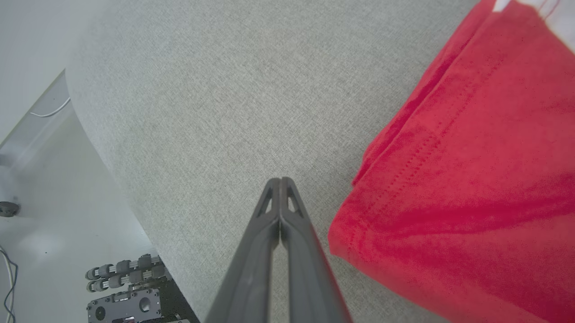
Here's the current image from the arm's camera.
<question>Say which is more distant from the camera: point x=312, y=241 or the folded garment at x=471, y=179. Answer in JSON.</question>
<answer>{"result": "folded garment at x=471, y=179"}</answer>
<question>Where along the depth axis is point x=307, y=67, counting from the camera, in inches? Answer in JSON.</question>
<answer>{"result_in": 6.6}</answer>
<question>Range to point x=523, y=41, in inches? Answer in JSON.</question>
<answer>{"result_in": 3.5}</answer>
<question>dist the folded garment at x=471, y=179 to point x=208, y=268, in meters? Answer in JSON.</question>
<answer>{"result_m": 0.181}</answer>
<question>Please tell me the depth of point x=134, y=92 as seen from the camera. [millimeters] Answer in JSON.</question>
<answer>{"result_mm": 233}</answer>
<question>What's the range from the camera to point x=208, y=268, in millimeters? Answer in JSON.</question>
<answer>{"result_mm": 170}</answer>
